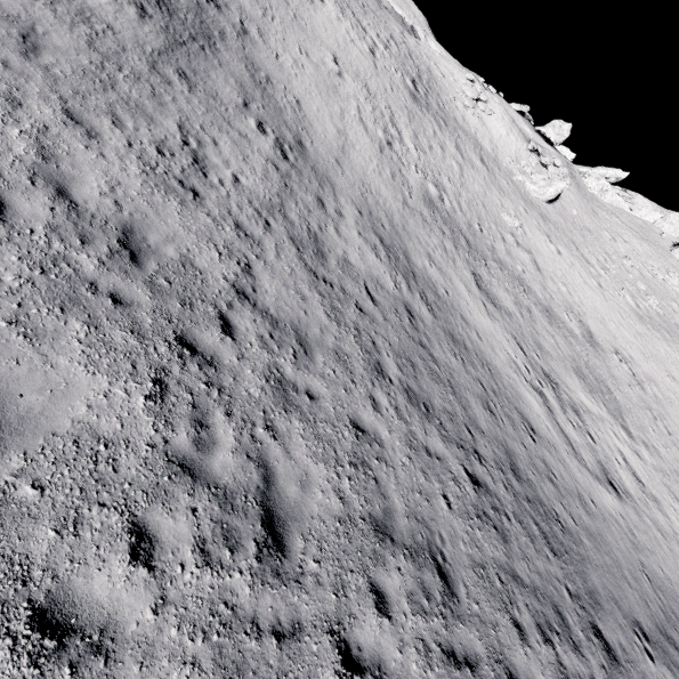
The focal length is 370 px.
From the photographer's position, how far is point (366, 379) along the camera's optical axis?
9611mm

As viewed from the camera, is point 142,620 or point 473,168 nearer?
point 142,620

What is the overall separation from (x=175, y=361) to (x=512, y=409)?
505 inches

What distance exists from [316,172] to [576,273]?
2630cm

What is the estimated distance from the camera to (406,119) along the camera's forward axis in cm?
2541

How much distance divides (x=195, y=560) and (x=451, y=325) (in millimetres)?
12623

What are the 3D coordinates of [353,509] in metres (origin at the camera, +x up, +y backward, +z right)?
(-3.29, -7.05, 0.26)

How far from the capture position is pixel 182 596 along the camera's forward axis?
183 inches

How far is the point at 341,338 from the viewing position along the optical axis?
32.5 ft

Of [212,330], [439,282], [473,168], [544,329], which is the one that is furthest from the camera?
[473,168]

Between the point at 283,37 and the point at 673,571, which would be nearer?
the point at 673,571

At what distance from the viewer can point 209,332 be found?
7202mm

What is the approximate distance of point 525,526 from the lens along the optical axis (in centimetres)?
1039

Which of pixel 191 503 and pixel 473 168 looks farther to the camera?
pixel 473 168

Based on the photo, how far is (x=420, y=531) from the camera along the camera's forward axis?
25.7 ft

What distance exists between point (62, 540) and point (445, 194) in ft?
81.4

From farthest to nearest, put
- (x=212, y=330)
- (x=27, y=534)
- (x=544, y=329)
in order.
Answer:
(x=544, y=329)
(x=212, y=330)
(x=27, y=534)

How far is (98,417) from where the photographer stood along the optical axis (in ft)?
16.9

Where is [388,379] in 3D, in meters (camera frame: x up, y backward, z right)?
(-1.12, -10.23, 1.36)

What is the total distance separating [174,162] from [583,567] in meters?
16.4

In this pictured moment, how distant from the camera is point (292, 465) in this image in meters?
6.75

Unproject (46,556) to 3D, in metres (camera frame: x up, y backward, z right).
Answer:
(-2.46, -4.08, -3.33)

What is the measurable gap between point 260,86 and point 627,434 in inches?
987
